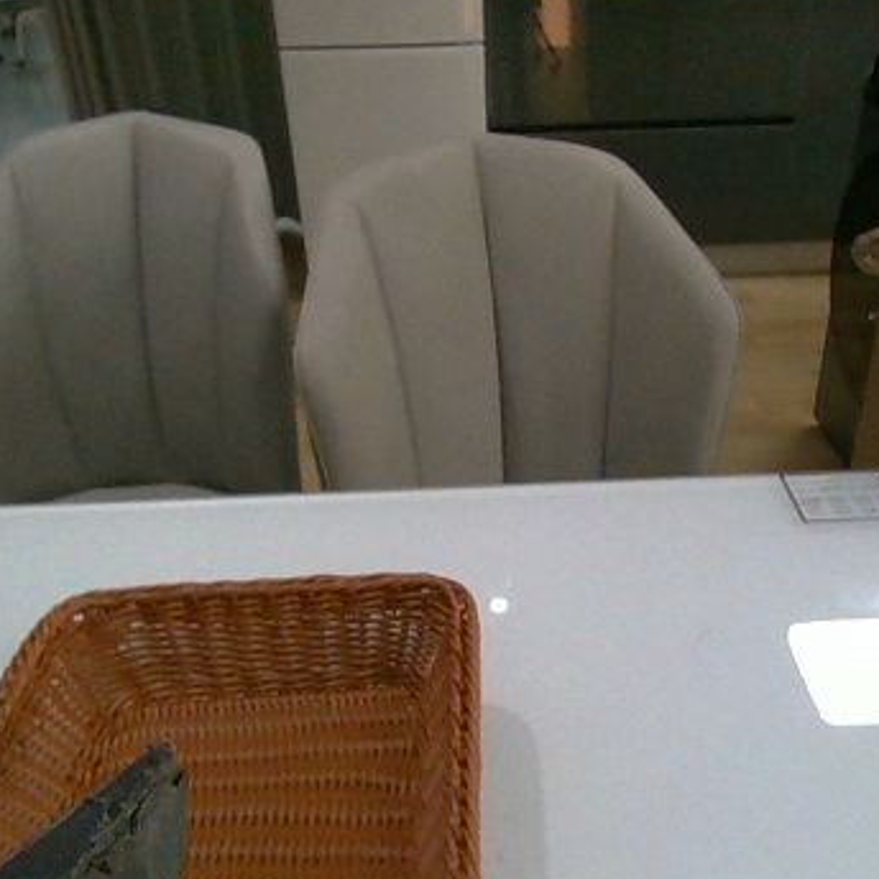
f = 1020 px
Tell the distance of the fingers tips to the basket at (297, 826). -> 443 mm
